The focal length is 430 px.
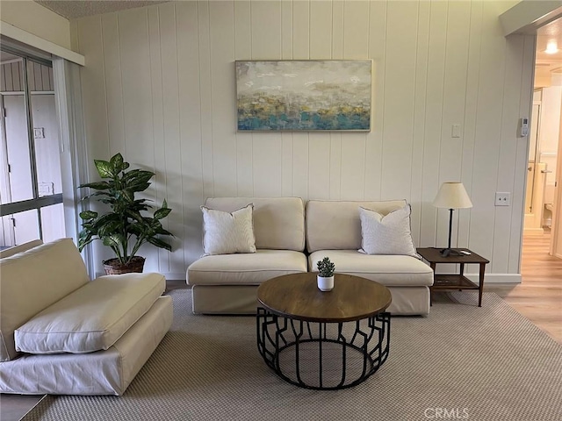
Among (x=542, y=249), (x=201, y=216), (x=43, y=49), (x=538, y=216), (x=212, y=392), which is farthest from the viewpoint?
(x=538, y=216)

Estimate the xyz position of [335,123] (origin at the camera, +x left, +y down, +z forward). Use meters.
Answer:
(-0.52, -0.82, 4.00)

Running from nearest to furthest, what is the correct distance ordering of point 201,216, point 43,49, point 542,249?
point 43,49, point 201,216, point 542,249

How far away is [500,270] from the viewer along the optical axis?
4.18m

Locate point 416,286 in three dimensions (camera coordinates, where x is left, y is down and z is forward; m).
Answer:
(-1.02, 0.57, 3.21)

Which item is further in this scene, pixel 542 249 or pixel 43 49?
pixel 542 249

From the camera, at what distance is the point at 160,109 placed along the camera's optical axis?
13.4 ft

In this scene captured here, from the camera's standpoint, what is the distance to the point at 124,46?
13.2 ft

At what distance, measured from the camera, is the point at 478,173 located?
405 centimetres

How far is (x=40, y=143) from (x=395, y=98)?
3.20 metres

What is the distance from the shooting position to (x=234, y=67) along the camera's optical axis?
4.00 m

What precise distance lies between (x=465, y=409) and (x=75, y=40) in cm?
430

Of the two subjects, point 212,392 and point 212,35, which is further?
point 212,35

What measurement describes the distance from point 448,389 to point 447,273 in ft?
6.75

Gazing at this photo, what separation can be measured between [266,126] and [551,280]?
3.25m

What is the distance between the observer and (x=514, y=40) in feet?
12.7

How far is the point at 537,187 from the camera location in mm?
6730

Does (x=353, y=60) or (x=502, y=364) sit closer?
(x=502, y=364)

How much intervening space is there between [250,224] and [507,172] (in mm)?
2490

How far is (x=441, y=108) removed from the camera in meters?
3.98

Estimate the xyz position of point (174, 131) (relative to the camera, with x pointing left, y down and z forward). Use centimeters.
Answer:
(103, -77, 411)

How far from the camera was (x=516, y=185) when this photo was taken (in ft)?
13.3

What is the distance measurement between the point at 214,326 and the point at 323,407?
1230mm
